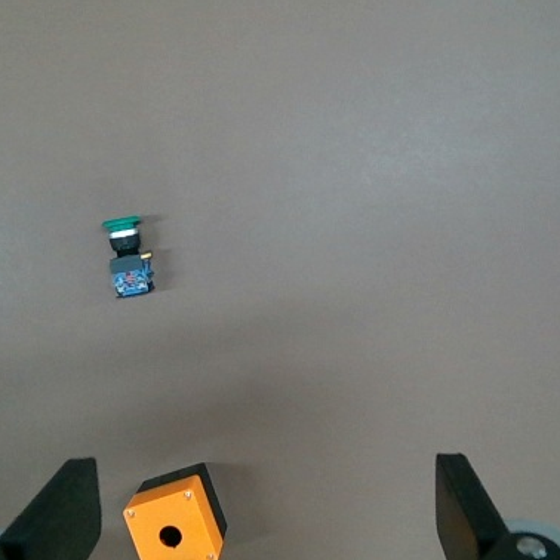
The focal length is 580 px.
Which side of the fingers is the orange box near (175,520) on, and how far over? Left by 11.0 centimeters.
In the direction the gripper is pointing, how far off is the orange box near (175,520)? 35.5 centimeters.
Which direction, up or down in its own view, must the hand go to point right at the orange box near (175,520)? Down.
